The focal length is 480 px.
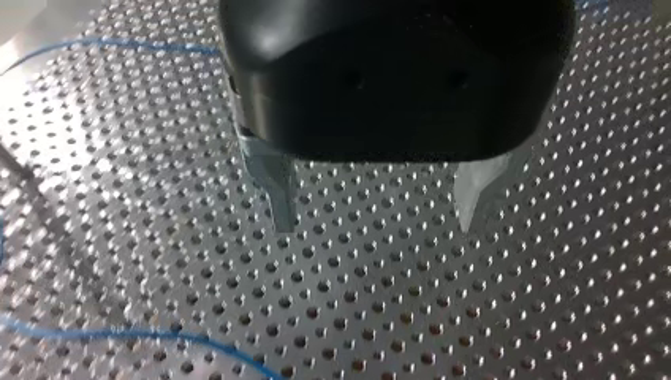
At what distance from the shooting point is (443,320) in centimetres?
32.0

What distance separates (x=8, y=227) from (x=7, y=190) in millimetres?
34

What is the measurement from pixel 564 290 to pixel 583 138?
139 millimetres

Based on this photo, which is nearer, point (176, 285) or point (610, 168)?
point (176, 285)

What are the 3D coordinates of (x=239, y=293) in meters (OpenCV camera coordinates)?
(-0.069, 0.061, 0.329)

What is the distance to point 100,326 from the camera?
31.8 centimetres

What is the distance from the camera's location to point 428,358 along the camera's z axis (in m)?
0.31

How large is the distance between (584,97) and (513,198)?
13.1cm

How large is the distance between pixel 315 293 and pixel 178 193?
135mm

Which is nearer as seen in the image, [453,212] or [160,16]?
[453,212]

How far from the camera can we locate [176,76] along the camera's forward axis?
43.2 cm

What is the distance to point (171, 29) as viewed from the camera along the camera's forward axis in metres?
0.46

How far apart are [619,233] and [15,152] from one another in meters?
0.47

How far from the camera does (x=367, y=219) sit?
0.36m

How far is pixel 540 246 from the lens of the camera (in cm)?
34.9

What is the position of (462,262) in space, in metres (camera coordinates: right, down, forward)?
(0.087, 0.041, 0.342)

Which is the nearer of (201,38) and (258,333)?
(258,333)

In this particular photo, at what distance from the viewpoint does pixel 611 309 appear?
1.067ft

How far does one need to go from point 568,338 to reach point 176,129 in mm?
334

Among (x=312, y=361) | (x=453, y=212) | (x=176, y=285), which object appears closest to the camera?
(x=312, y=361)

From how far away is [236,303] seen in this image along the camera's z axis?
331mm

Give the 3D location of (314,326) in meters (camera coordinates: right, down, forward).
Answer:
(-0.018, 0.080, 0.318)

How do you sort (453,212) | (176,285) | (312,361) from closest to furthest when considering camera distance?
(312,361), (176,285), (453,212)
